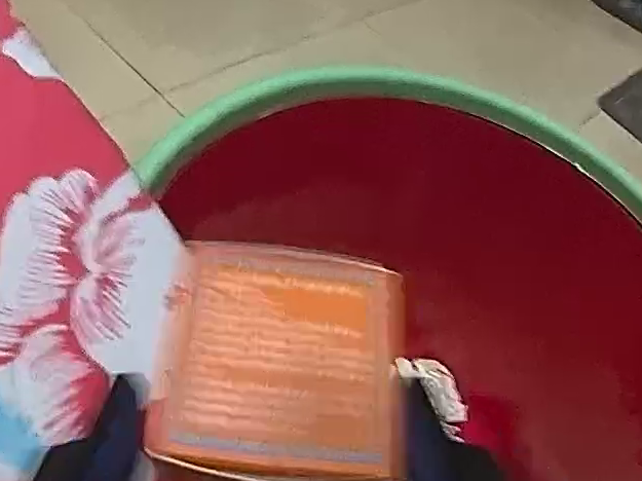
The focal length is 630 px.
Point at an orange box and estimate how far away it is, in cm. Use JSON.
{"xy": [274, 409], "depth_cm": 11.2}
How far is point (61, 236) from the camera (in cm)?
18.4
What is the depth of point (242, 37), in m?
1.225
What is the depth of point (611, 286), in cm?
26.0
